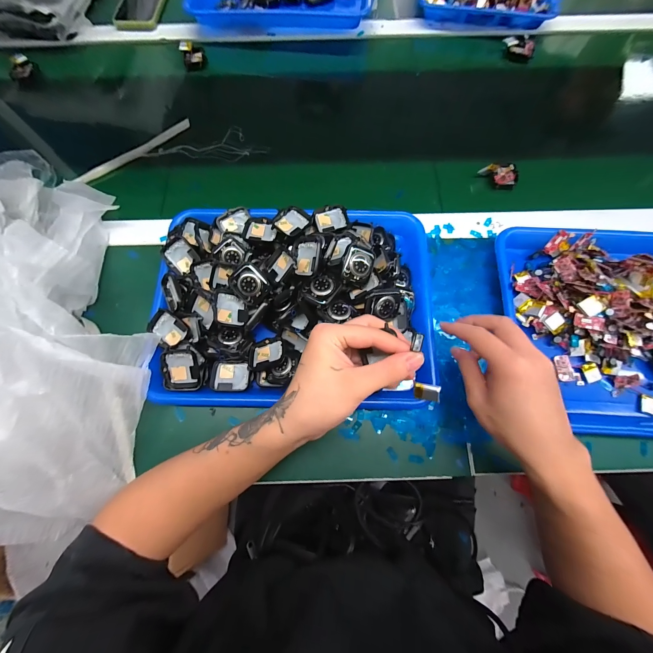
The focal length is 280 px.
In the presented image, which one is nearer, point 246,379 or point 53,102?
point 246,379

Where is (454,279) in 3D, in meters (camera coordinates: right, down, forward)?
(0.170, -0.062, 0.368)

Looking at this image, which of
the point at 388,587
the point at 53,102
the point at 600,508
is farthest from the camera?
the point at 53,102

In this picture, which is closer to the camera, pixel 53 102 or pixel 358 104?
pixel 53 102

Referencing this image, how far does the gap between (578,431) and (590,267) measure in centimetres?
19.3

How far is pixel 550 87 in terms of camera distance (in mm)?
887

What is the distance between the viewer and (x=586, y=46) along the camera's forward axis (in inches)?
32.61

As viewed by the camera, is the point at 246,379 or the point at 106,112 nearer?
the point at 246,379

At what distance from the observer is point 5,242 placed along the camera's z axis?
0.867 ft

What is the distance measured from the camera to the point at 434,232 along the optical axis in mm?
389

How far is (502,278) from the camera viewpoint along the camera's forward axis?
0.341m

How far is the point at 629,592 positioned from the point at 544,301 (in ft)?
0.889

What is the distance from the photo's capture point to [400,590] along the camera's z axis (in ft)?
0.955

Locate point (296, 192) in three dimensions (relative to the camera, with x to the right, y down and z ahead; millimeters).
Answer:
(-63, -284, 588)

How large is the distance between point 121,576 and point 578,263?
1.835 feet

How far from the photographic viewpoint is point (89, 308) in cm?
36.0

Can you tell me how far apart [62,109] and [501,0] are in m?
0.894

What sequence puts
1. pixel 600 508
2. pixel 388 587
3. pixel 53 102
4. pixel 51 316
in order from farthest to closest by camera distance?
pixel 53 102 > pixel 388 587 > pixel 51 316 > pixel 600 508

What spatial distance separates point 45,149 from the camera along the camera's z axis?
705mm

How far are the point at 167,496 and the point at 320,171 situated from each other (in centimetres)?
58.0

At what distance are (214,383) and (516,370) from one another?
0.297 metres

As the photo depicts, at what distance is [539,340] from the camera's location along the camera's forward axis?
35.1 cm

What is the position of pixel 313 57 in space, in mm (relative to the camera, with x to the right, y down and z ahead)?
(-25, -512, 528)
